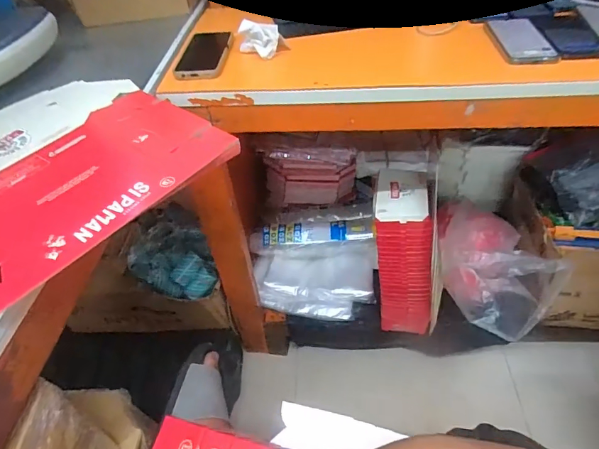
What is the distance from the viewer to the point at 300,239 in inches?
45.34

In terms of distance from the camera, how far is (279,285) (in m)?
1.14

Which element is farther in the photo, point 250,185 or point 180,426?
point 250,185

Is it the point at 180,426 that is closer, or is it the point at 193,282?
the point at 180,426

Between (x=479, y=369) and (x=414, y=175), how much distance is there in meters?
0.56

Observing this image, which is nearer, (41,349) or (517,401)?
(41,349)

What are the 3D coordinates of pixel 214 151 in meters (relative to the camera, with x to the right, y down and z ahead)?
(-0.103, -0.088, 0.493)

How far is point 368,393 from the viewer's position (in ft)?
3.67

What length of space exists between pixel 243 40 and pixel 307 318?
0.71m

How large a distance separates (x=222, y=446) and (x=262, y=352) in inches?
31.45

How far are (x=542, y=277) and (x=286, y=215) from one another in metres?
0.67

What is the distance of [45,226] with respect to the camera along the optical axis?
16.32 inches

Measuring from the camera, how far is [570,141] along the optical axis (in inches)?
41.51

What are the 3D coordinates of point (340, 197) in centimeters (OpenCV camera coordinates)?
(13.1, -8.8, 130.5)

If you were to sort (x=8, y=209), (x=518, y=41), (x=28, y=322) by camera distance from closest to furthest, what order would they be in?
1. (x=28, y=322)
2. (x=8, y=209)
3. (x=518, y=41)

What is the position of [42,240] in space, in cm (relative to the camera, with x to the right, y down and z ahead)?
(-25.4, 1.6, 40.2)

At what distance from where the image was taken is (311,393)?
45.35 inches

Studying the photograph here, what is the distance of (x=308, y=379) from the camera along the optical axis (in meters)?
1.16

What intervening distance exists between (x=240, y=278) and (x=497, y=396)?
727 millimetres

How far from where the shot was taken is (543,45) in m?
0.66

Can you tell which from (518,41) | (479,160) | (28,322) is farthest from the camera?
(479,160)

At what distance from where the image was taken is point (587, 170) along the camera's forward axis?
103.9 centimetres

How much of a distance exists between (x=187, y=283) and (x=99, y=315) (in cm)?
32.9
